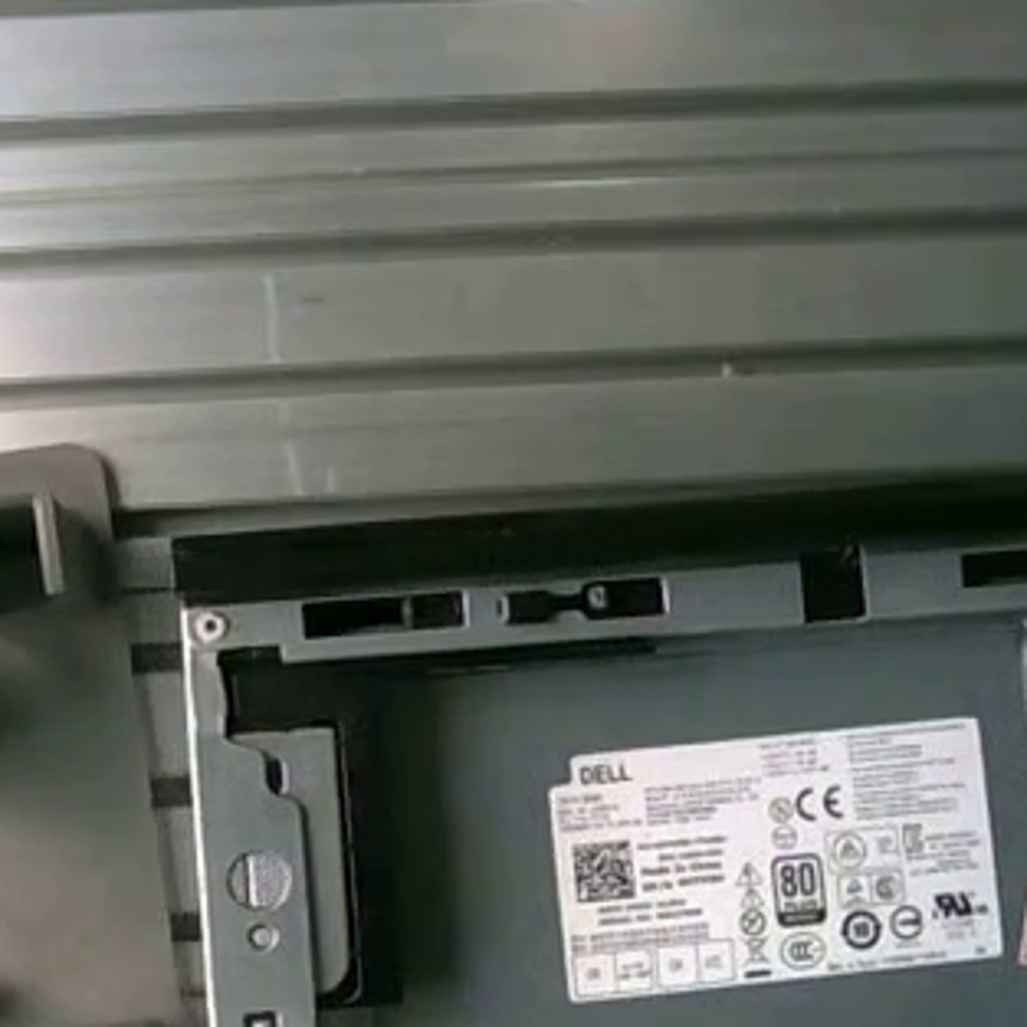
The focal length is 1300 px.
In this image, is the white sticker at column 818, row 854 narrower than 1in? no
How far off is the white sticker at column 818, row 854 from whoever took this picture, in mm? 225mm
